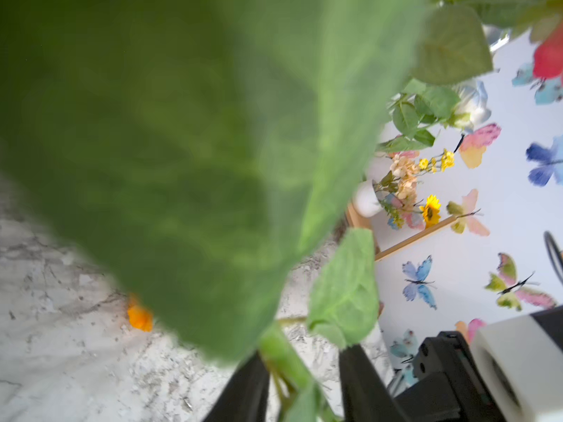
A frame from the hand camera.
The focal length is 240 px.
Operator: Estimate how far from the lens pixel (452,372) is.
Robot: 4.9 in.
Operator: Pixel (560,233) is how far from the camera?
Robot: 20.1 in.
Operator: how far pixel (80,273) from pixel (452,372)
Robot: 12.4 in.
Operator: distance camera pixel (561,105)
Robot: 20.5 in.
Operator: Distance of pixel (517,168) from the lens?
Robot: 22.3 in.
